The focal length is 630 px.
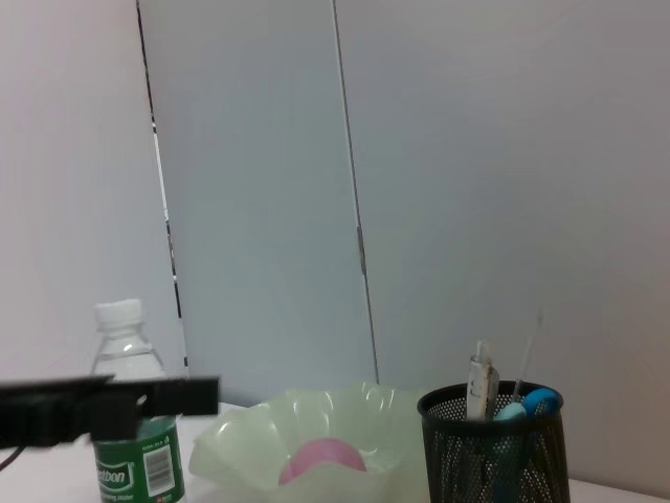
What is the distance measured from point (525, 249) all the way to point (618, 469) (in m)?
0.17

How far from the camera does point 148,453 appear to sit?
45.0cm

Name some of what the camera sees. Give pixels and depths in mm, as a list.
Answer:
- bottle [140,466]: 448 mm

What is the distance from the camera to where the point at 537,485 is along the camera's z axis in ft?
1.11

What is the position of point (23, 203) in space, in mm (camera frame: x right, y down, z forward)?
(-394, -61, 793)

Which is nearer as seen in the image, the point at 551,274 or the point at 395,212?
the point at 551,274

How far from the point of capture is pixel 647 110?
0.42 metres

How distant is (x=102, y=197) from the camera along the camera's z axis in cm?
85.7

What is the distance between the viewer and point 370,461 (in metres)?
0.56

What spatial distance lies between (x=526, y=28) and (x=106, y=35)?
2.013 ft

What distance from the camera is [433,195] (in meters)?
0.55

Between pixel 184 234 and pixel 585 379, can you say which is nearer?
pixel 585 379

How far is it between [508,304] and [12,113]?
63.9 centimetres

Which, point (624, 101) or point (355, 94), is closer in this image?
point (624, 101)

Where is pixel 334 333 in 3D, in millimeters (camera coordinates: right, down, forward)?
(-8, 86, 676)

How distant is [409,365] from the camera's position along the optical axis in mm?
601

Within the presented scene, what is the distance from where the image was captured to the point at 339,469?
0.41 m

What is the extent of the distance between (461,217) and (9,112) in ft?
1.91
